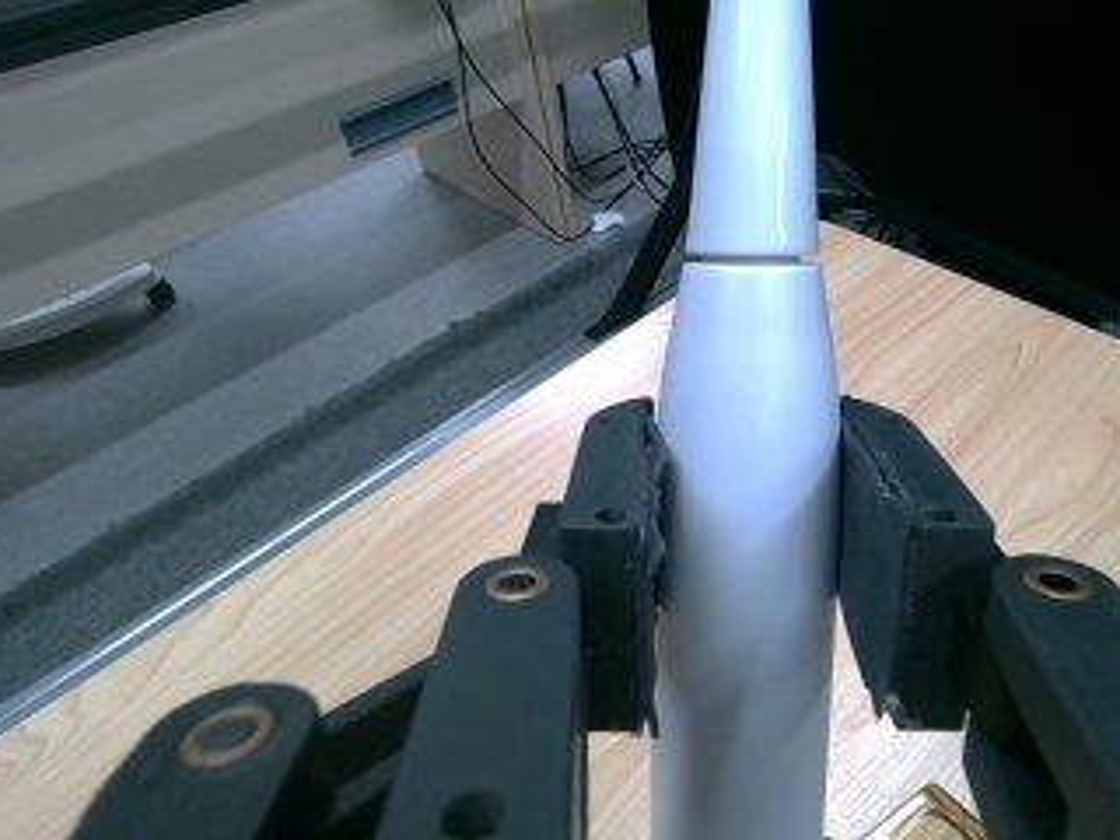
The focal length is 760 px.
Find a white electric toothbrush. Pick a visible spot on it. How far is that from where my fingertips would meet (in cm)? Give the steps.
Where the fingertips would meet: pixel (730, 470), depth: about 11.4 cm
White electric toothbrush: pixel (750, 393), depth: about 9.0 cm
Ahead = object depth - fingertip depth = 9.0 - 11.4 = -2.4 cm
Right of the fingertips: about 0.0 cm
Down from the fingertips: about -1.1 cm
Distance = sqrt(ahead^2 + right^2 + down^2) = sqrt((-2.4)^2 + 0.0^2 + (-1.1)^2) = 2.6 cm
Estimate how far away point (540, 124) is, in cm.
147.0
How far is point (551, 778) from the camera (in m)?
0.050
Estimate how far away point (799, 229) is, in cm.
9.2
